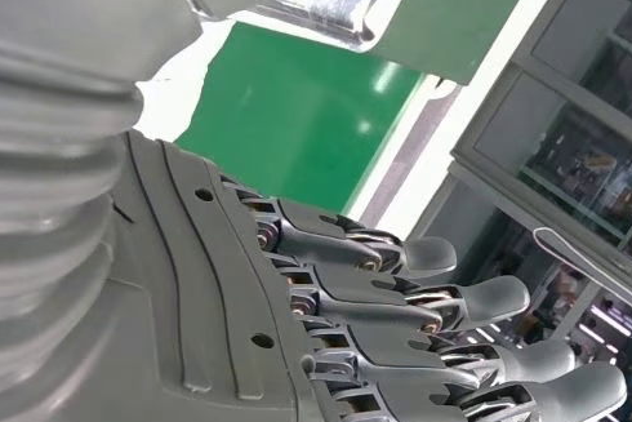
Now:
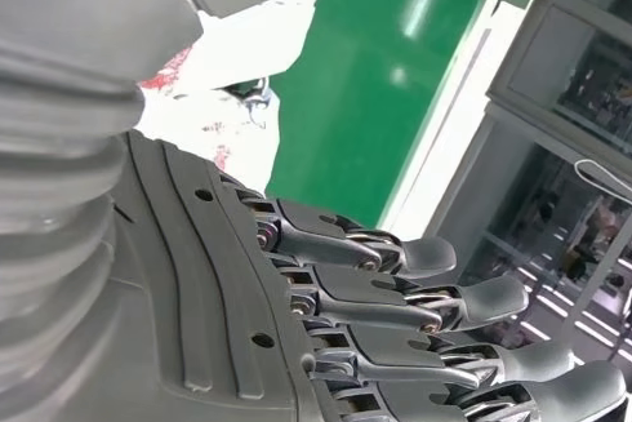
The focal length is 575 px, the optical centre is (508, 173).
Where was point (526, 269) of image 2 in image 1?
[484, 330]
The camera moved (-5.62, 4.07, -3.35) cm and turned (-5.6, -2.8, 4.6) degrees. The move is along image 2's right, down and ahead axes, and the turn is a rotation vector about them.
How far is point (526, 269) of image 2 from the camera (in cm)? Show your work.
In image 1: (484, 330)
Lens distortion: small
Corrected for the turn = (484, 330) rotated by (5.6, 2.8, -4.6) degrees = (522, 271)
Shift in x = 522 - 526 = -4 px, too small to triangulate
Depth by eye: about 339.6 cm
